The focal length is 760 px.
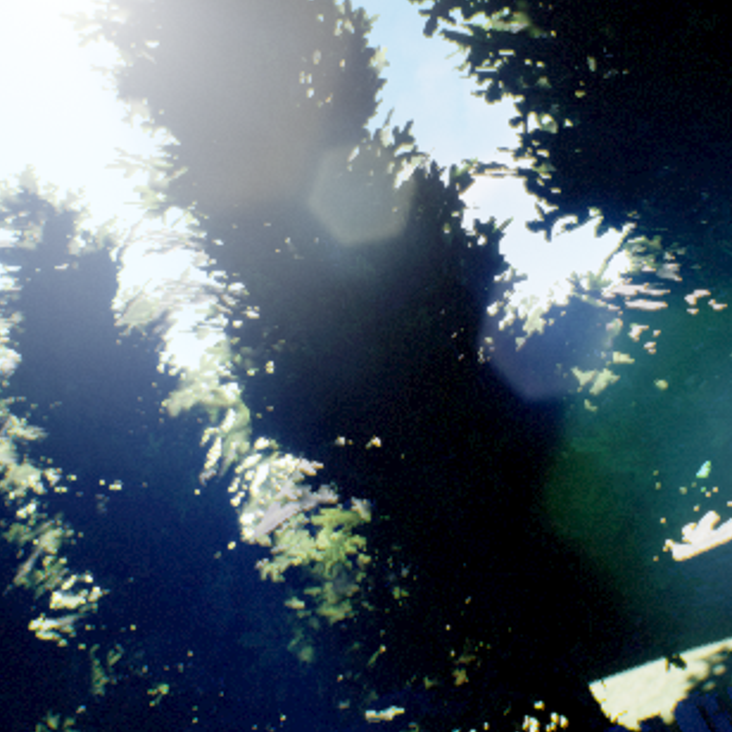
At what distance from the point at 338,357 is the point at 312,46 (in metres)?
3.73

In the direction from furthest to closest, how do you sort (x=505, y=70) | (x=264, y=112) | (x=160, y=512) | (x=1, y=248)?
(x=1, y=248) → (x=160, y=512) → (x=264, y=112) → (x=505, y=70)

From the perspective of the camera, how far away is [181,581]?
36.7ft

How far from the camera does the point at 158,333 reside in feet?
39.7

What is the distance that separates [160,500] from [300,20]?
6.74 m

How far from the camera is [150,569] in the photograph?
36.6ft

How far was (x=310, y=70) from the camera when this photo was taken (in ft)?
27.8

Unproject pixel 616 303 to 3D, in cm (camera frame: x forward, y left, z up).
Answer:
(452, -154, 40)

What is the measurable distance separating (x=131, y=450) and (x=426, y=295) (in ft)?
15.9

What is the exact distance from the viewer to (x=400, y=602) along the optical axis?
329 inches

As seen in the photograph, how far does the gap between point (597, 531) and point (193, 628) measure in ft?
19.9

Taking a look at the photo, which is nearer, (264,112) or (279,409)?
(279,409)

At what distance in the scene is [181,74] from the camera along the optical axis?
9.59m

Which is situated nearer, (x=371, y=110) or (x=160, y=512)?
(x=371, y=110)

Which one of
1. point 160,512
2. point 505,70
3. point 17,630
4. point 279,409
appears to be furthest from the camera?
point 17,630

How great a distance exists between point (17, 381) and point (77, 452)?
4.37 feet

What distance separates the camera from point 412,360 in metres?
8.04

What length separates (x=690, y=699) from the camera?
15.2ft

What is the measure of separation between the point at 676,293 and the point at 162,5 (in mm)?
8016

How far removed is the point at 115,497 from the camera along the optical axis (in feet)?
39.7

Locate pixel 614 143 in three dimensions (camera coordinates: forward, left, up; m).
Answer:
(4.98, -1.73, 1.55)

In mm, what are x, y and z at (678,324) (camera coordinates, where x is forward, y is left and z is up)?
(4340, -1848, 254)

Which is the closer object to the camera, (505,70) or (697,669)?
(505,70)
